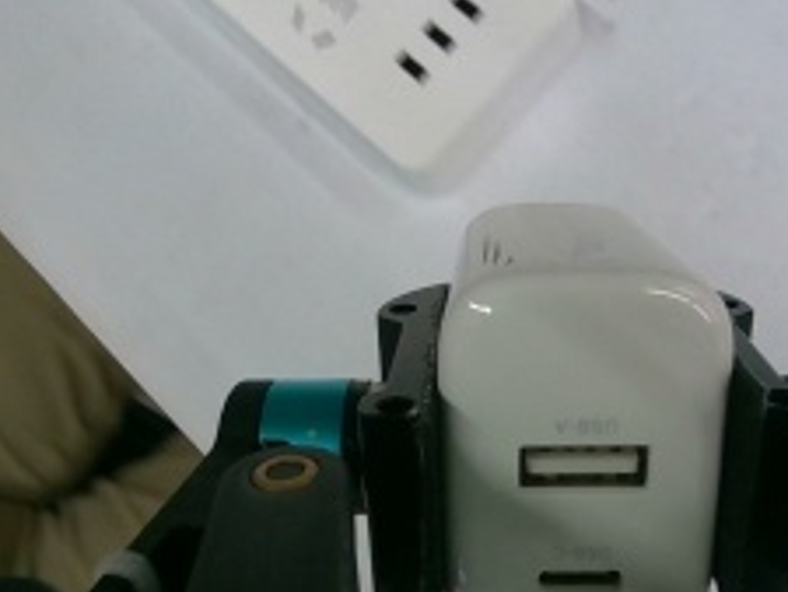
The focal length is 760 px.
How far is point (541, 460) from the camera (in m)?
0.089
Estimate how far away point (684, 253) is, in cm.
27.0
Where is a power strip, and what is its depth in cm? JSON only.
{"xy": [418, 22], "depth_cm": 26.6}
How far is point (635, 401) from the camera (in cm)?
8.7
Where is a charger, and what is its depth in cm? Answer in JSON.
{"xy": [583, 341], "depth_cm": 8.5}
